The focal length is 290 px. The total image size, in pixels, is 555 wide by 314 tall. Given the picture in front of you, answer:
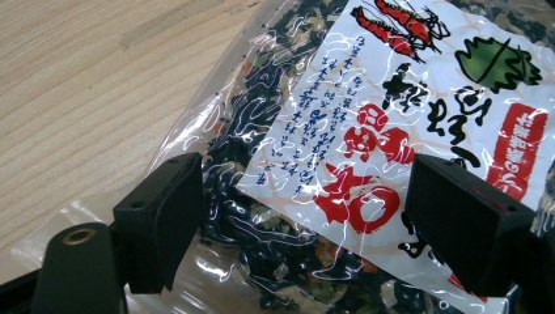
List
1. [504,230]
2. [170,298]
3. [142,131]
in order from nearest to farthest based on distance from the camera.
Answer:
[504,230]
[170,298]
[142,131]

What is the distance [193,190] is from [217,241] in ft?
0.07

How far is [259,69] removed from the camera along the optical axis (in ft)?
0.41

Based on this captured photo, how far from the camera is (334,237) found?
10.6cm

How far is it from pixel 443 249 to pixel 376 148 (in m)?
0.04

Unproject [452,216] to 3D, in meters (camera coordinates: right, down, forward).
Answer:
(0.046, 0.015, 0.074)

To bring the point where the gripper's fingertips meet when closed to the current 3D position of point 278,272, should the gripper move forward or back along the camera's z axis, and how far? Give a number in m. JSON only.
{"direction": "back", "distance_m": 0.021}

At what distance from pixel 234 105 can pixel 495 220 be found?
89 mm

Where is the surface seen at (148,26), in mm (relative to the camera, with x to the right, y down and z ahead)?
(-66, -66, 143)

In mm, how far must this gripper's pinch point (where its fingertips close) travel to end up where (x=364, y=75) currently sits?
49

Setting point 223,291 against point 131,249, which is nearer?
point 131,249

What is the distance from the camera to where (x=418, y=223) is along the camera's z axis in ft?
0.29

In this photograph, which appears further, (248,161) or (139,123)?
(139,123)

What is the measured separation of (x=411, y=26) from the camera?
0.12 metres

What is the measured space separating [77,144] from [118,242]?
0.09 meters

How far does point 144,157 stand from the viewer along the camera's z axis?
0.409 ft

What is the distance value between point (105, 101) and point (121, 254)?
0.315 ft

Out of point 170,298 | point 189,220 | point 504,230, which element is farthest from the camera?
point 170,298

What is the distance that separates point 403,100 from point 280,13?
0.233 feet

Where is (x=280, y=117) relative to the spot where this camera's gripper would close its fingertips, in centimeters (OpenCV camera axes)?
(-0.8, -2.4, 0.4)

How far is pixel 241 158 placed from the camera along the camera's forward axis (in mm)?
100

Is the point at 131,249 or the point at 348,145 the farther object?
the point at 348,145

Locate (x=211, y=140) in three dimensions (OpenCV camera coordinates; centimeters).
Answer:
(-2.4, -0.6, 10.4)

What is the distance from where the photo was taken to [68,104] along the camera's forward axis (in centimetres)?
13.1

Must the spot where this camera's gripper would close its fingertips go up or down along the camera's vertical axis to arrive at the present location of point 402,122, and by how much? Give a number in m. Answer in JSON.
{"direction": "up", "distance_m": 0.021}

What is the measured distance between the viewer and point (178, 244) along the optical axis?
0.248 ft

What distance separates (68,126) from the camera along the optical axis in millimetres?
128
